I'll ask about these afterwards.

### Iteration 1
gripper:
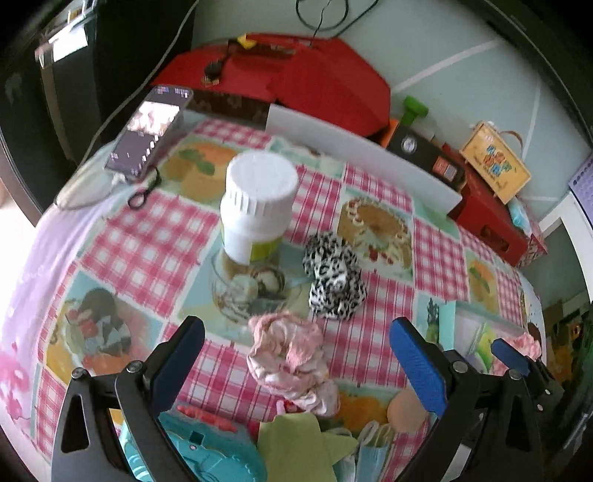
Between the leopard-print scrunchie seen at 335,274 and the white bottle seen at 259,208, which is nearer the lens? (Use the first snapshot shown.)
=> The white bottle.
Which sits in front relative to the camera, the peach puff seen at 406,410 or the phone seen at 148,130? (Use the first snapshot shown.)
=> The peach puff.

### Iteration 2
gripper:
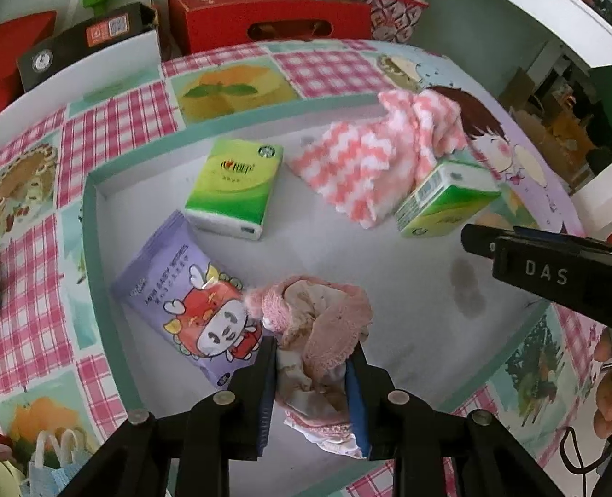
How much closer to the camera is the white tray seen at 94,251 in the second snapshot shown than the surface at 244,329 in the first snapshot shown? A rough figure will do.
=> 5 cm.
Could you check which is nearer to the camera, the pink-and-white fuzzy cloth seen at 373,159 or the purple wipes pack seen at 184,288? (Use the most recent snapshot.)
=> The purple wipes pack.
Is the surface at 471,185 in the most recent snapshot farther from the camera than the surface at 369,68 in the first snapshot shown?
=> No.
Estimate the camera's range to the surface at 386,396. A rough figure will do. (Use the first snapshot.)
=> 18 cm.
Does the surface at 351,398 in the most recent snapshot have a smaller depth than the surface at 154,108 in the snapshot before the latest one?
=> Yes.
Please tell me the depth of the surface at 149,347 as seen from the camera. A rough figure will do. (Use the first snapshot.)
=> 16 cm.
